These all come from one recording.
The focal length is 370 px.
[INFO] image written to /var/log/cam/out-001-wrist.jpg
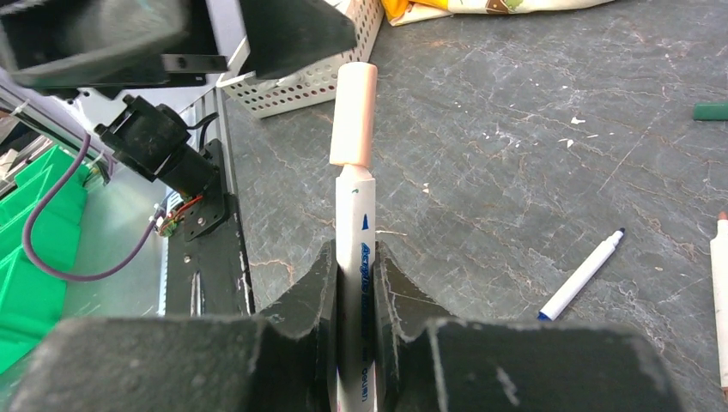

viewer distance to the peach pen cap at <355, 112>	110 mm
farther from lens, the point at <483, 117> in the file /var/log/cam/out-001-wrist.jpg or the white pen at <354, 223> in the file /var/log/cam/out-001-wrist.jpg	the point at <483, 117> in the file /var/log/cam/out-001-wrist.jpg
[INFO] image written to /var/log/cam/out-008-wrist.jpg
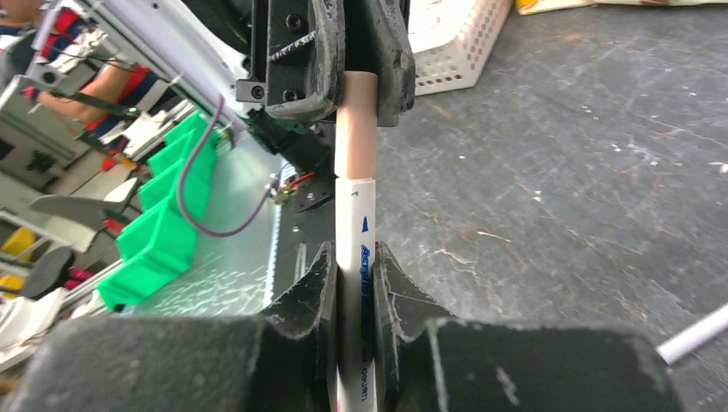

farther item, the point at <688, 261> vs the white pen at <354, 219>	the point at <688, 261>
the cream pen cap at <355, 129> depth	107 mm
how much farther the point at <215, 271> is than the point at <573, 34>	141 mm
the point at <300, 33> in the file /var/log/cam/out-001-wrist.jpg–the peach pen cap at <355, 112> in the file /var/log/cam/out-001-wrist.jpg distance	105 mm
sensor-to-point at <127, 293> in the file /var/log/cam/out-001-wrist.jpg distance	496 mm
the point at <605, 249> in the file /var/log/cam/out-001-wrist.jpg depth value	248 mm
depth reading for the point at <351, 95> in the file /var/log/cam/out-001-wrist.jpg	110 mm
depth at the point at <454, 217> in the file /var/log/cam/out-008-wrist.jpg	385 mm
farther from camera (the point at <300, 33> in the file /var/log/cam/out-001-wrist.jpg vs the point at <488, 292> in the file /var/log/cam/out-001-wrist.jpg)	the point at <488, 292> in the file /var/log/cam/out-001-wrist.jpg
